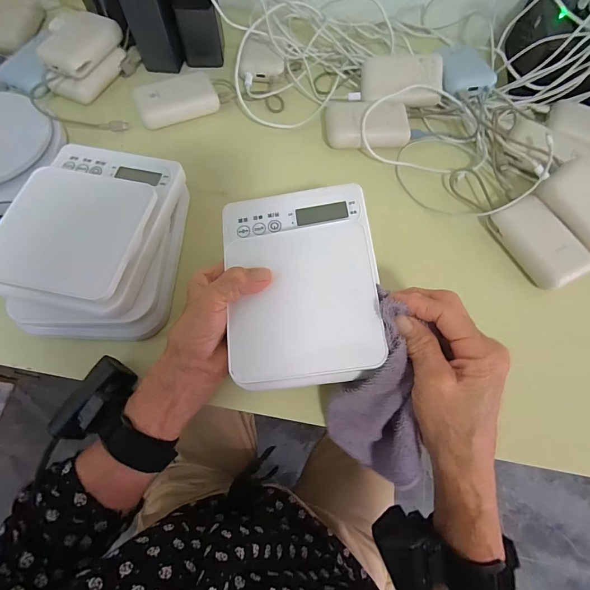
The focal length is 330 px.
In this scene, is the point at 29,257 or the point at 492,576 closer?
the point at 492,576

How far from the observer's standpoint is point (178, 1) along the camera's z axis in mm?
415

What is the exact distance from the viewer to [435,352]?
0.235 meters

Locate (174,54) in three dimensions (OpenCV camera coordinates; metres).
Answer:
(-0.165, -0.329, 0.457)

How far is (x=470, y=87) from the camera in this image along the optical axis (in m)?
0.429

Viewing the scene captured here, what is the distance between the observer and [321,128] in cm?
44.2

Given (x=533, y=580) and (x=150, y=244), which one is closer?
(x=150, y=244)

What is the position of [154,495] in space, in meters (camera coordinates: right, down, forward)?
(-0.210, 0.300, 0.498)

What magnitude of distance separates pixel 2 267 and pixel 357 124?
1.310 feet

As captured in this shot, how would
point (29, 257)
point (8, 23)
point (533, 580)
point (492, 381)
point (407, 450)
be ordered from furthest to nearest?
point (533, 580) → point (8, 23) → point (29, 257) → point (407, 450) → point (492, 381)

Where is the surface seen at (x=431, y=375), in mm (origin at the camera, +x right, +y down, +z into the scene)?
(91, 54, 223)

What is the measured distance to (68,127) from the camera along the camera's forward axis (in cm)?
43.5

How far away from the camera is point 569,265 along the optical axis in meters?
0.342

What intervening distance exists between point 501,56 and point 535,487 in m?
1.068

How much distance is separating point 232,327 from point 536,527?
105.9 centimetres

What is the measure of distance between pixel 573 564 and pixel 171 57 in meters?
1.405

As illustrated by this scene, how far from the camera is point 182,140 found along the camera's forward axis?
429 mm

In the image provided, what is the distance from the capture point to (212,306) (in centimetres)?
26.6

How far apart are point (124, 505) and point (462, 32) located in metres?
0.757

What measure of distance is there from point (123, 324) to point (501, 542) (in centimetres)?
34.3

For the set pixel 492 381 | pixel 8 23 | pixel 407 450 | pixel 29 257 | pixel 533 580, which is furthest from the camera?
pixel 533 580

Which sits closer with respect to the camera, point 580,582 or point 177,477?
point 177,477

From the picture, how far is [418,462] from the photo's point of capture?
0.258 metres
